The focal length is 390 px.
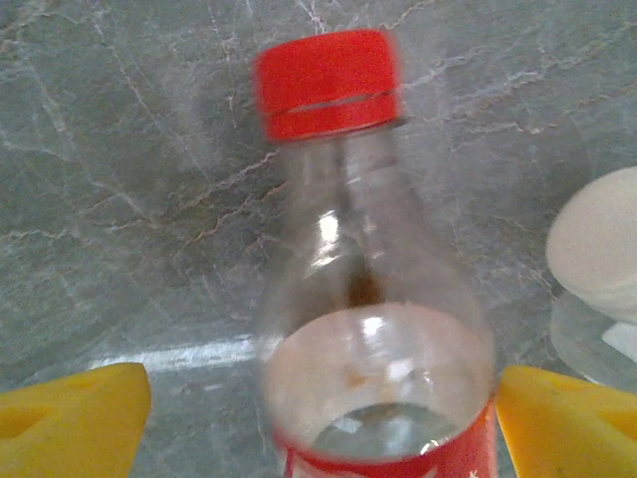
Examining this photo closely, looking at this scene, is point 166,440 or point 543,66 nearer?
point 543,66

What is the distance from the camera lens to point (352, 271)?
0.13 m

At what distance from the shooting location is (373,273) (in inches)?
4.96

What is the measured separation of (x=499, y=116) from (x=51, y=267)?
14.9cm

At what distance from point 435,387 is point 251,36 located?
0.10 meters

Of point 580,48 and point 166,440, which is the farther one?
point 166,440

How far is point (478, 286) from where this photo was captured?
5.46 inches

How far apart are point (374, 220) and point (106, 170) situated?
0.08 meters

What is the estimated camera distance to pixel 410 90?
11.6cm

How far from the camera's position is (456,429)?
8.1 cm

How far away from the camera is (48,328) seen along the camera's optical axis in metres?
0.13

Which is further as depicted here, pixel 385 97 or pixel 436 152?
pixel 436 152

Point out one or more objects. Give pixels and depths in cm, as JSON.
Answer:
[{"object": "white cap", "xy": [597, 249], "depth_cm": 10.3}]

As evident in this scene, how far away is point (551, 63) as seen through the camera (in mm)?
117

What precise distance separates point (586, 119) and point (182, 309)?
0.15m

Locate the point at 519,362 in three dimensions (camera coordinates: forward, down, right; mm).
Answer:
(151, 50, 77)

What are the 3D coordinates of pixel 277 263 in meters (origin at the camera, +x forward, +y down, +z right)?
(0.129, 0.009, -0.015)

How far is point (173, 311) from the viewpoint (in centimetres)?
13.2
